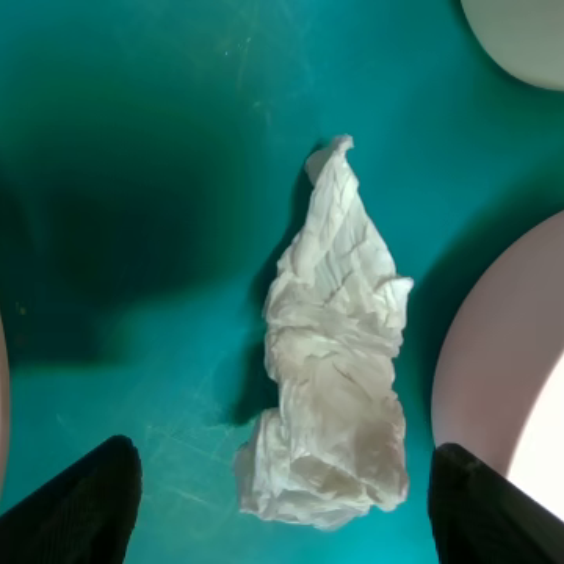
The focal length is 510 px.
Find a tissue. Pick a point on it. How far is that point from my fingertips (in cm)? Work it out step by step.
Where the fingertips would meet: at (281, 463), depth ≈ 9.5 cm
Tissue: at (321, 467), depth ≈ 10.8 cm
Forward = object depth - fingertip depth = 10.8 - 9.5 = 1.3 cm
Right of the fingertips ≈ 0.8 cm
Down from the fingertips ≈ 0.5 cm
Distance = √(forward² + right² + down²) = √(1.3² + 0.8² + 0.5²) = 1.6 cm
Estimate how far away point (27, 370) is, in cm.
11.2
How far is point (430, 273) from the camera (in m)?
0.128
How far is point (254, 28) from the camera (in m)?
0.103
